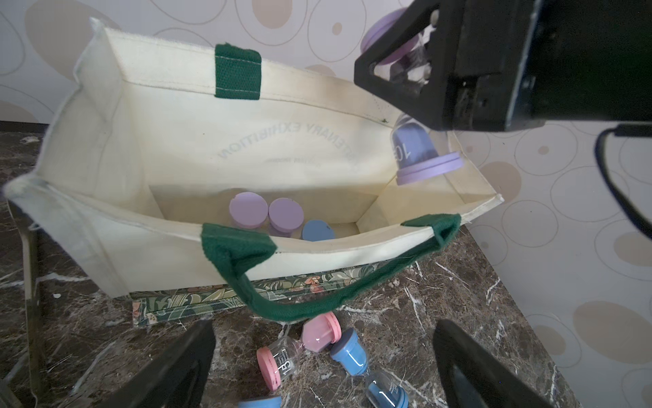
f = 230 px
Q1. Give the vertical distance between the gripper's pointing direction and the cream bag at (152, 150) in the hand-mounted camera view. (Unit: millimetres) Roughly is fine.
A1. up by 34

Q2. How far forward until the jaws are level with the cream bag, in millimetres? Roughly is fine. Just the number.
A2. 145

Q3. Which way must you shift to be aligned with the cream bag: left or right?
A3. left

